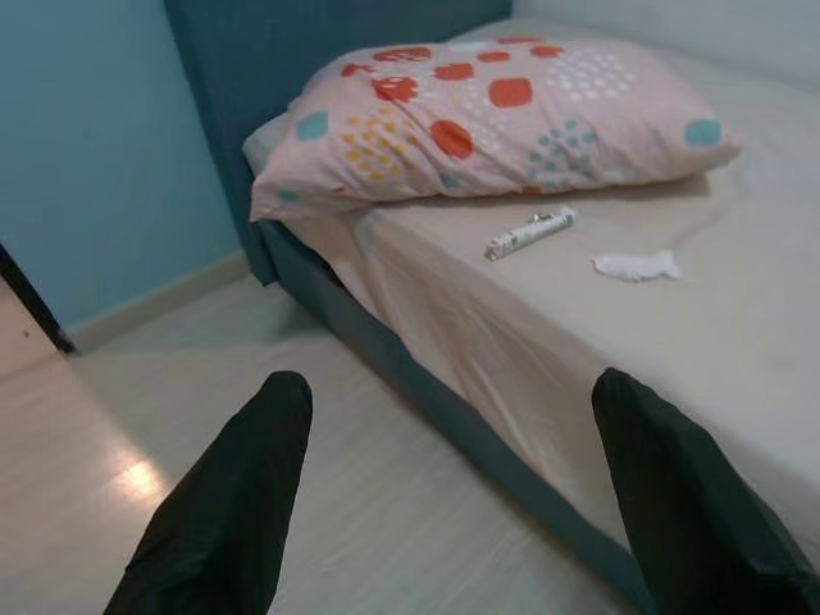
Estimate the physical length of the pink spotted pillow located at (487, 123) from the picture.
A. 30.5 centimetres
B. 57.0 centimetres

B.

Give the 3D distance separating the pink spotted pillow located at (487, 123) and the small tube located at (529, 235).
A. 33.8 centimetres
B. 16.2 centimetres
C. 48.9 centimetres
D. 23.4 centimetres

B.

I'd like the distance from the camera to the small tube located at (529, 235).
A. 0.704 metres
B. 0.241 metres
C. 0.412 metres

A.

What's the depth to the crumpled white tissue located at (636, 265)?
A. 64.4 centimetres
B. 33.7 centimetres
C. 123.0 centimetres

A.

